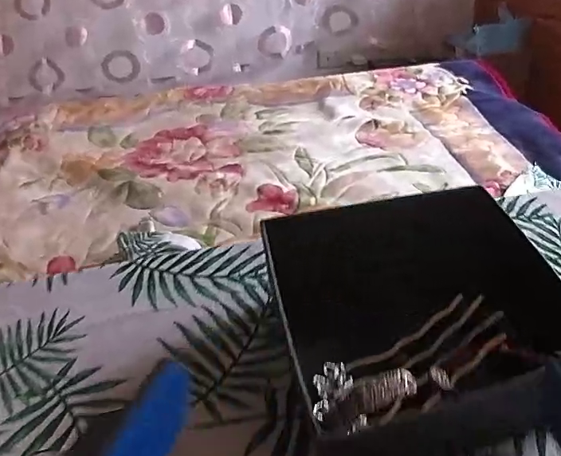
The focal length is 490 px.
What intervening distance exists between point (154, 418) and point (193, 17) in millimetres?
1992

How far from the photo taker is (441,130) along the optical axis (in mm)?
1083

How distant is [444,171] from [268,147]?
381 mm

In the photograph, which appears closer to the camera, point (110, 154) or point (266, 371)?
point (266, 371)

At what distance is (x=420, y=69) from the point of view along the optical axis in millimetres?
1382

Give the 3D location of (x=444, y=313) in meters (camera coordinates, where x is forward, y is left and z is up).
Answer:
(0.260, -0.090, -0.048)

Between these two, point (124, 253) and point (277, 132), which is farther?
point (277, 132)

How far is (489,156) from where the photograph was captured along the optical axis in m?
0.95

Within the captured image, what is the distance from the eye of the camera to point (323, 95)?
4.170 feet

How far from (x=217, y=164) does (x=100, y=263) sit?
345 millimetres

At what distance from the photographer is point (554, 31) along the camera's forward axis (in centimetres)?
151.4

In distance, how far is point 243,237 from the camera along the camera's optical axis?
79.1cm

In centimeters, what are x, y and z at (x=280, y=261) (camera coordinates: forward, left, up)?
(26.1, 0.0, -1.8)

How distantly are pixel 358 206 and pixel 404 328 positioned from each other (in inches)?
2.79

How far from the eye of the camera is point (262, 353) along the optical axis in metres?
0.26

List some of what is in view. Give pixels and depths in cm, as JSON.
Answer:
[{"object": "hairpin", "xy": [402, 379], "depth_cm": 22.2}, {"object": "black box", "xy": [429, 275], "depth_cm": 27.8}]

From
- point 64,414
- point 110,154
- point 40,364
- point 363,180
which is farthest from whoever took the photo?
point 110,154

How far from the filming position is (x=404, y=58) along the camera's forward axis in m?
2.04
